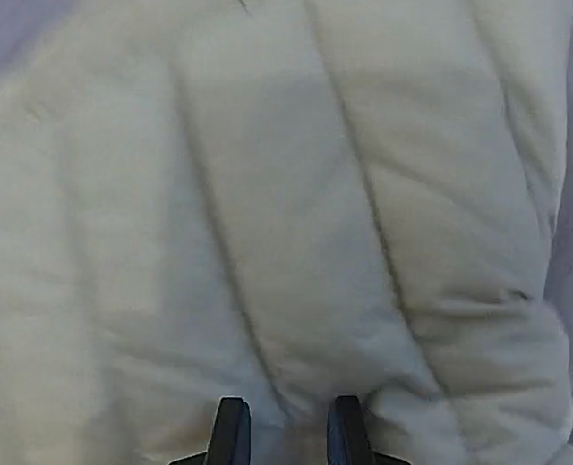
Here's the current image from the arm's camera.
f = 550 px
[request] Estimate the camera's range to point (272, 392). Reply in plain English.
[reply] That's 12.5 centimeters.
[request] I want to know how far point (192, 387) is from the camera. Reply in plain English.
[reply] Approximately 13.2 centimeters.
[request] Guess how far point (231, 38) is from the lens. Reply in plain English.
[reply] 16.5 centimeters from the camera.
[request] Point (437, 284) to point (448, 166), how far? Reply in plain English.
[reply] Roughly 2.7 centimeters.
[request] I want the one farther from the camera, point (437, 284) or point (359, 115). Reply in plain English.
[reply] Point (359, 115) is the farther one.
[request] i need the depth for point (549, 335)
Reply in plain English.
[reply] Close to 10.8 centimeters.
